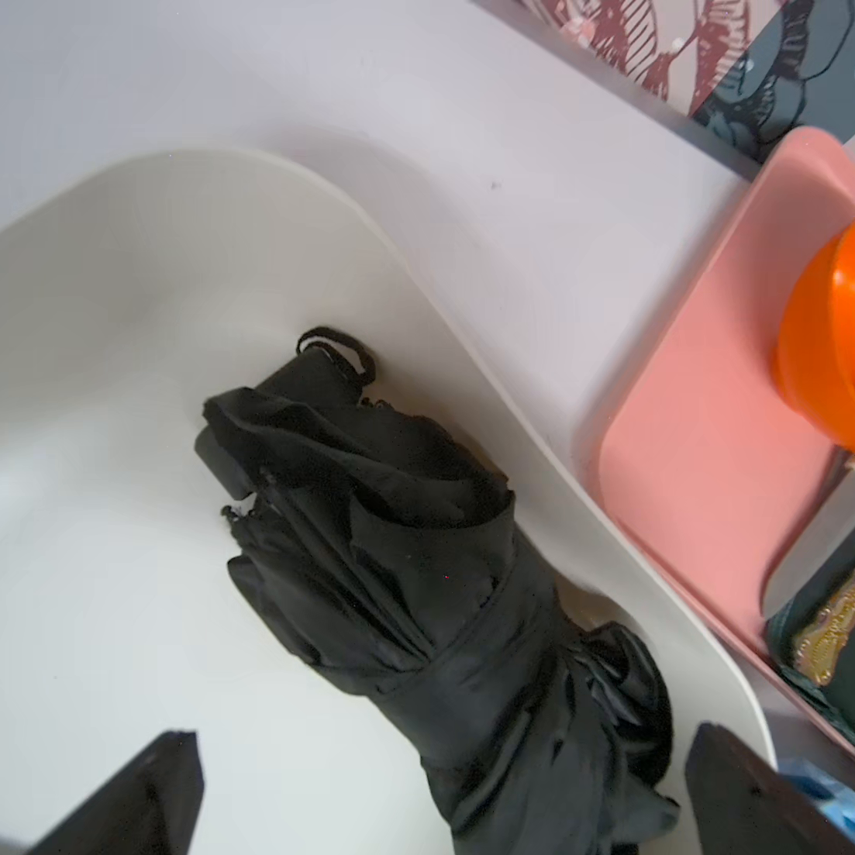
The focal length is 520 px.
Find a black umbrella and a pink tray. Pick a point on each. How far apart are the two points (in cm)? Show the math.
Black umbrella: at (390, 573), depth ≈ 14.3 cm
Pink tray: at (711, 463), depth ≈ 25.7 cm
Difference in the image plane ≈ 14.8 cm
Depth difference = 25.7 - 14.3 = 11.4 cm
Total distance = sqrt(difference in the image plane^2 + depth difference^2) = sqrt(14.8^2 + 11.4^2) = 18.7 cm
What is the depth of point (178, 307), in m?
0.186
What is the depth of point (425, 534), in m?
0.142
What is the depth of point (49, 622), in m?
0.168
